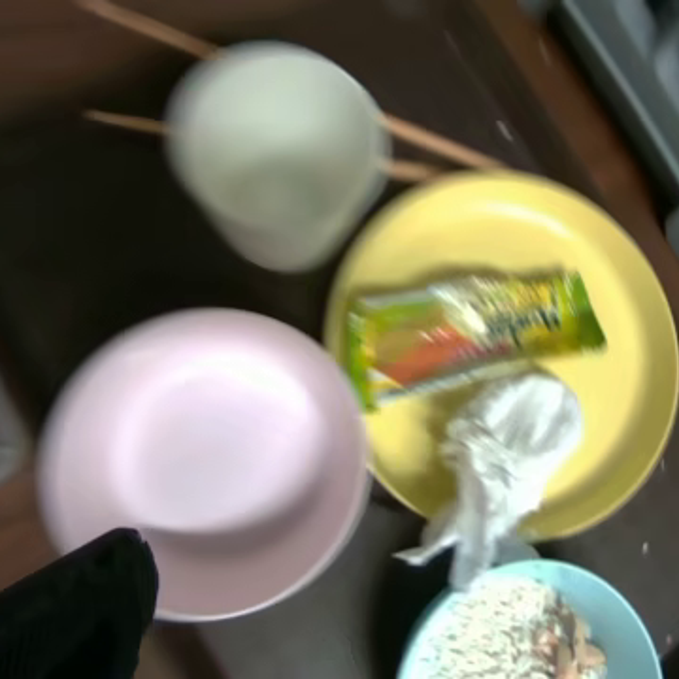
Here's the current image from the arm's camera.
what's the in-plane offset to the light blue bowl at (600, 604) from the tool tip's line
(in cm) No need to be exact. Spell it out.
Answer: Right by eight centimetres / down by sixteen centimetres
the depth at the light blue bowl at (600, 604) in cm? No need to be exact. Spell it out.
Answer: Twenty-seven centimetres
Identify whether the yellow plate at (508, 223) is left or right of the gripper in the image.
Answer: Right
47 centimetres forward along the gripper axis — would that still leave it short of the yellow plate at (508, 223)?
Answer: No
